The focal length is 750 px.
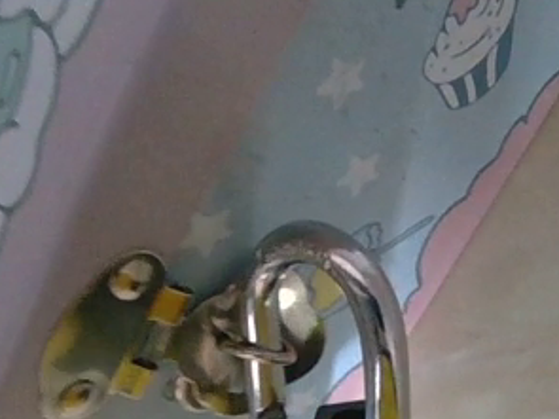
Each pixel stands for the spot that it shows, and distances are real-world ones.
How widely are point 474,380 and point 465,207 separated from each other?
3.0cm

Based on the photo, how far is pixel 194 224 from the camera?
78 mm

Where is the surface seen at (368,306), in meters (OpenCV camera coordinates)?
(0.010, 0.010, 0.080)

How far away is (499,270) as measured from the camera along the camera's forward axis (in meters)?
0.123

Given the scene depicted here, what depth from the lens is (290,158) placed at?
0.269 ft

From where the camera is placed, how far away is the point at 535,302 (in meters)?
0.117

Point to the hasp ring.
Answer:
[262, 353]

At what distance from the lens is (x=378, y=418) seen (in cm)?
8.1

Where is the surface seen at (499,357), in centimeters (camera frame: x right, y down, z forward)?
(3.7, 2.5, 12.0)

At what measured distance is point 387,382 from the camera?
8.0cm

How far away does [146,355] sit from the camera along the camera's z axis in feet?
0.276

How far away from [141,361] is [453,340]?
62 millimetres

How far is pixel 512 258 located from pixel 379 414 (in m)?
0.051

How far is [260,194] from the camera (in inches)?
3.23
